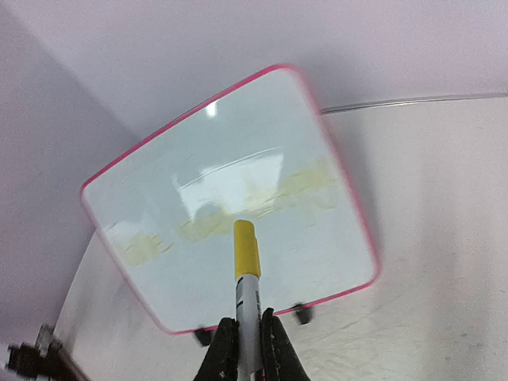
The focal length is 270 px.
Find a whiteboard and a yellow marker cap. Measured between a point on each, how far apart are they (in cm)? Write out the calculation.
Whiteboard: pixel (249, 155), depth ≈ 28.3 cm
Yellow marker cap: pixel (246, 242), depth ≈ 14.2 cm
Offset across the image ≈ 6.4 cm
Depth offset = 28.3 - 14.2 = 14.1 cm
Total distance = sqrt(offset across the image^2 + depth offset^2) = sqrt(6.4^2 + 14.1^2) = 15.5 cm
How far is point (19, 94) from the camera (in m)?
0.569
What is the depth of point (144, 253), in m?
0.366
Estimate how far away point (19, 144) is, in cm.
58.9
